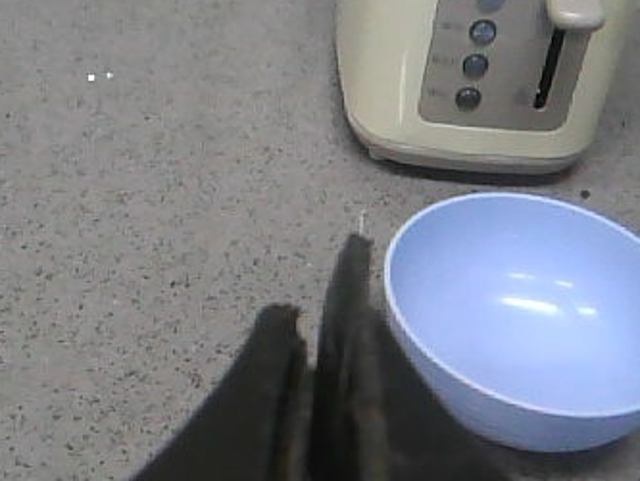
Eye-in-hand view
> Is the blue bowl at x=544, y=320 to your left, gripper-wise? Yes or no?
no
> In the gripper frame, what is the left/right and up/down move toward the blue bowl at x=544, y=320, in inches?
4.2 inches to the right, 6.0 inches down
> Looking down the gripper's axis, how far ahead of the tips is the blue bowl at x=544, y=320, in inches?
approximately 11.6 inches
